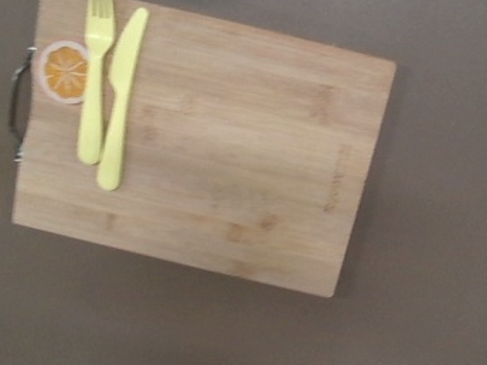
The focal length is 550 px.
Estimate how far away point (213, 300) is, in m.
0.56
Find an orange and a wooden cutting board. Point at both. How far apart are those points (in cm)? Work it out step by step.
Orange: at (62, 61), depth: about 50.0 cm
Wooden cutting board: at (255, 122), depth: about 51.4 cm
Difference across the image: about 18.4 cm
Depth difference = 51.4 - 50.0 = 1.4 cm
Total distance = sqrt(difference across the image^2 + depth difference^2) = sqrt(18.4^2 + 1.4^2) = 18.5 cm
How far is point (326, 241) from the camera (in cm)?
53.4
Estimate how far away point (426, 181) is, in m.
0.53
